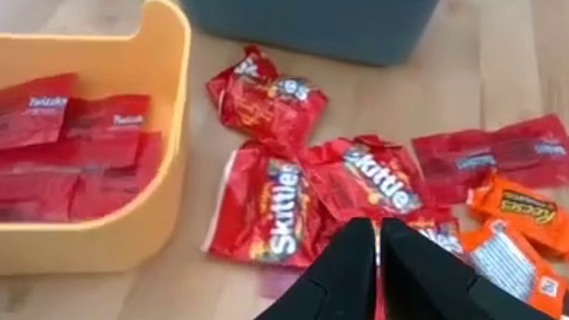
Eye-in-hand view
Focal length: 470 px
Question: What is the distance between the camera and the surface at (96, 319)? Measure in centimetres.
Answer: 24.6 cm

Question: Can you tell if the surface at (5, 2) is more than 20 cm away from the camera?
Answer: yes

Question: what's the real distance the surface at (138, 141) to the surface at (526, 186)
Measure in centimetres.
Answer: 24.5 cm

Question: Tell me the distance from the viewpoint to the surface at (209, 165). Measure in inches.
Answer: 11.8 in

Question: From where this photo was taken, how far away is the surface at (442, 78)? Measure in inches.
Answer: 13.6 in

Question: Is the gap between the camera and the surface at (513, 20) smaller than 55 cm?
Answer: yes

